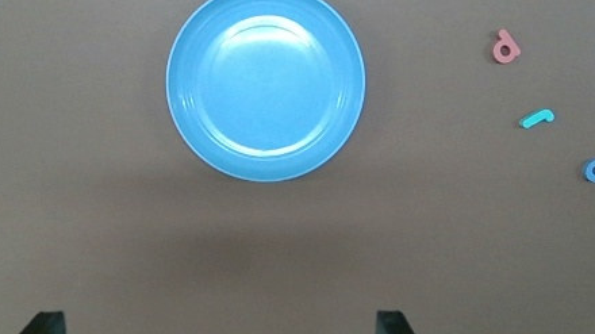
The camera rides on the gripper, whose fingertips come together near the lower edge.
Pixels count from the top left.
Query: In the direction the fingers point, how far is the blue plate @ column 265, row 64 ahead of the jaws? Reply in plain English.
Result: Approximately 0.383 metres.
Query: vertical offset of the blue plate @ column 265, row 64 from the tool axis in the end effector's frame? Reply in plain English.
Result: It's 0.091 metres up in the gripper's frame.
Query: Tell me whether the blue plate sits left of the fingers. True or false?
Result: false
